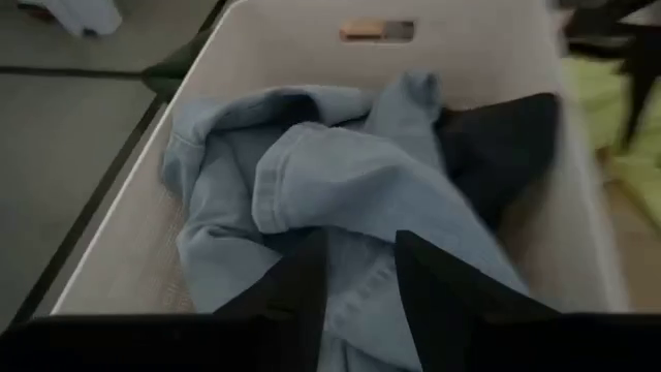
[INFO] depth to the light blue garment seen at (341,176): 191 millimetres
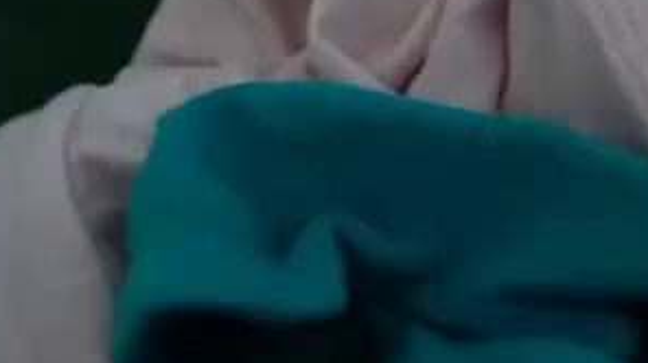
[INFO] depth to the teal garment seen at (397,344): 95 millimetres
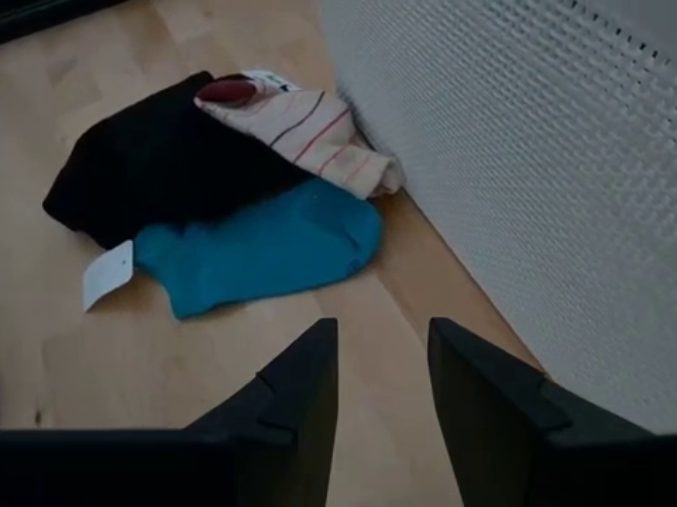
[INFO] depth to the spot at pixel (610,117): 142 millimetres
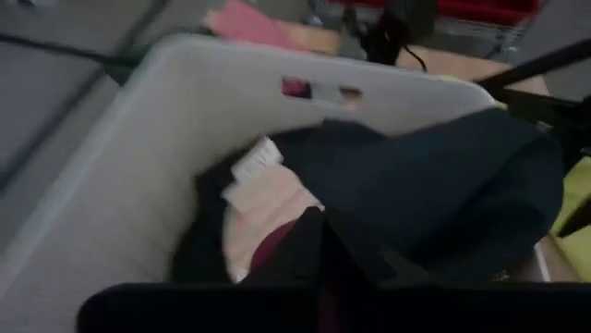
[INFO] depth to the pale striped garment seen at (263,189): 233 millimetres
